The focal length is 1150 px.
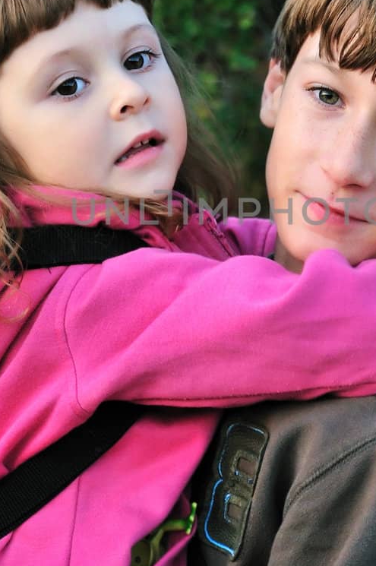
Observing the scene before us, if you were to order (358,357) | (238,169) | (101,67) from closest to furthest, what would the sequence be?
(358,357)
(101,67)
(238,169)

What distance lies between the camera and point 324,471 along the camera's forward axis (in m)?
1.56

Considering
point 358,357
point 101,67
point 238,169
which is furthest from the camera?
point 238,169

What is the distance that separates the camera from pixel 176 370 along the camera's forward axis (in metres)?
1.66

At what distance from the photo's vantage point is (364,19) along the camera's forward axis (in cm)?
188

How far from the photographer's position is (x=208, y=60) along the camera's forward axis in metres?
4.64

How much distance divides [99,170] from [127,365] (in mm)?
378

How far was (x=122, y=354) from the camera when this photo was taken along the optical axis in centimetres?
167

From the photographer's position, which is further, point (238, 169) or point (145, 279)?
point (238, 169)

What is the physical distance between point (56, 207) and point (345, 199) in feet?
1.57

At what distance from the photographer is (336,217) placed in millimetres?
1928

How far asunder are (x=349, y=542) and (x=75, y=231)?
0.65 m

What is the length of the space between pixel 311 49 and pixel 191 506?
0.82 metres

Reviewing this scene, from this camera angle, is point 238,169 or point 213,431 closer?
point 213,431

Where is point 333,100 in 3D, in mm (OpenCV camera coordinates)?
(253, -317, 1969)

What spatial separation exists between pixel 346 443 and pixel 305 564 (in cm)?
17

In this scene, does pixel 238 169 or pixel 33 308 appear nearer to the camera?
pixel 33 308

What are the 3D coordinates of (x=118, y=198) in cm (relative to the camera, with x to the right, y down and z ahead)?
(-11, -14, 189)

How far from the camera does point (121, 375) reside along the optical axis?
1661mm

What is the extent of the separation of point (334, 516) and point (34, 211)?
0.69m

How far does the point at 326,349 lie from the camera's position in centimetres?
160

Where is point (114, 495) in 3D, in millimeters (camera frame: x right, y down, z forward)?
(-107, 311, 1715)

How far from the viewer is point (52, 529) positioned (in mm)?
1706
